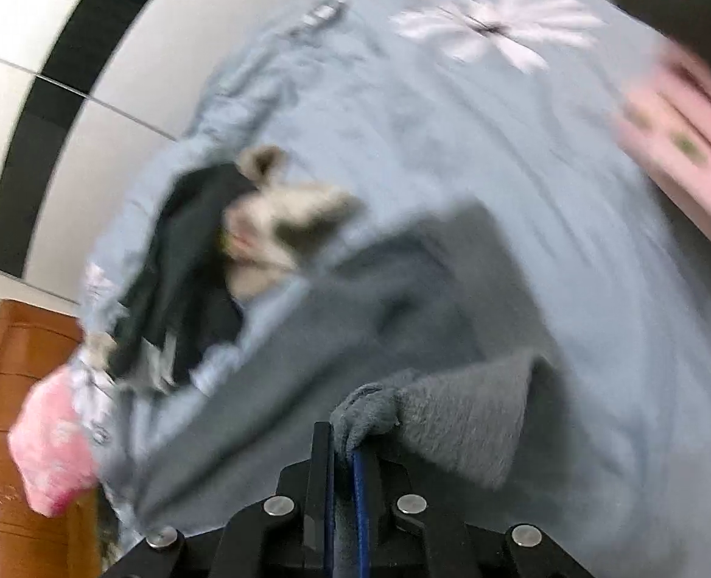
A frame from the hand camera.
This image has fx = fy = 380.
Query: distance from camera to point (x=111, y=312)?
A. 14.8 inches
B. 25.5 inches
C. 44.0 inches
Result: B. 25.5 inches
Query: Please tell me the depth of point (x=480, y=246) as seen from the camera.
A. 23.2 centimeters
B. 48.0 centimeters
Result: A. 23.2 centimeters
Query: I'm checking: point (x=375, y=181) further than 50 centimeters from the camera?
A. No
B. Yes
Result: A. No
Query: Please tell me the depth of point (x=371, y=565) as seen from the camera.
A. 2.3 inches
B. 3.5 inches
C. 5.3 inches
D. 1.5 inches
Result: A. 2.3 inches
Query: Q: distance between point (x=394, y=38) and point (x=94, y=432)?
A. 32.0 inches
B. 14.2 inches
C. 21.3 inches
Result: A. 32.0 inches
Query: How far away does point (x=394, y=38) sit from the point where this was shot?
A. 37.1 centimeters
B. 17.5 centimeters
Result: A. 37.1 centimeters
